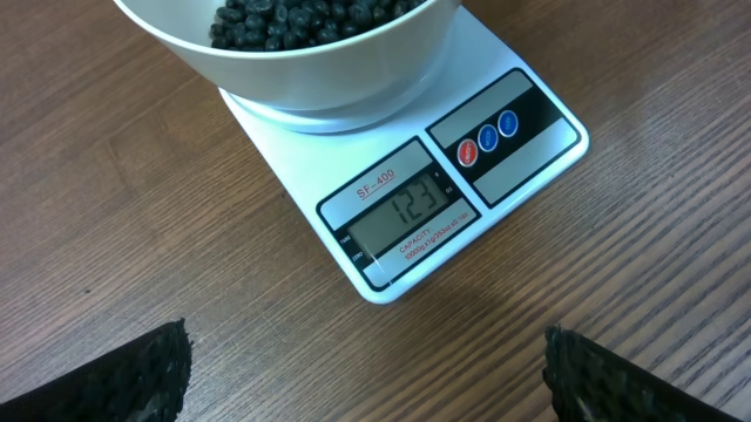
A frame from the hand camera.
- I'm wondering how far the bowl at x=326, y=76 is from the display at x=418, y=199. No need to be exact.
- 3 inches.
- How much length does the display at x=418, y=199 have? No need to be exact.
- 2 inches.
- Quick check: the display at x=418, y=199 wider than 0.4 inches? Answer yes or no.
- Yes.
